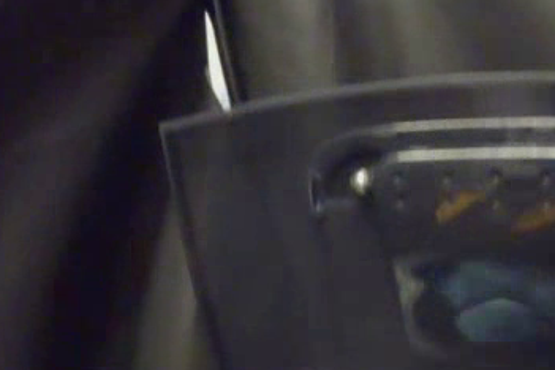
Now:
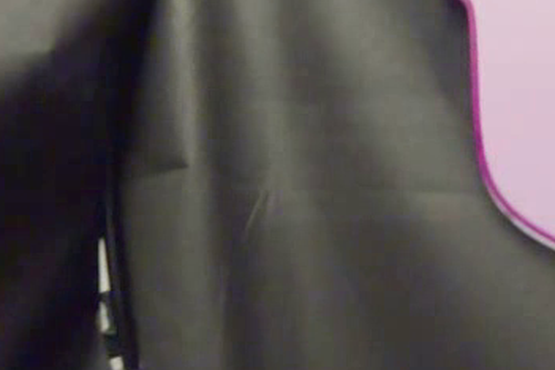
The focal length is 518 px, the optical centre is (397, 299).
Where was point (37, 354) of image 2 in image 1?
[153, 98]
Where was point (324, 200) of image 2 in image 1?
out of view
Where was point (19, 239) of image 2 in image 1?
out of view
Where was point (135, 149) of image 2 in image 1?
out of view
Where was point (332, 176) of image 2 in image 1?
out of view
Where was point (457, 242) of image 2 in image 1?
out of view
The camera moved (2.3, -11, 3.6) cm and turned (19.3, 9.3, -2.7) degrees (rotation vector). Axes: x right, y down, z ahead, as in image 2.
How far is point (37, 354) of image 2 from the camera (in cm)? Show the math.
Same point in image 1: (153, 98)
Lens distortion: too large to triangulate
Depth ≈ 29.2 cm
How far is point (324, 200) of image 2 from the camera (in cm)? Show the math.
Same point in image 1: out of view, so can't triangulate
Depth ≈ 36.8 cm
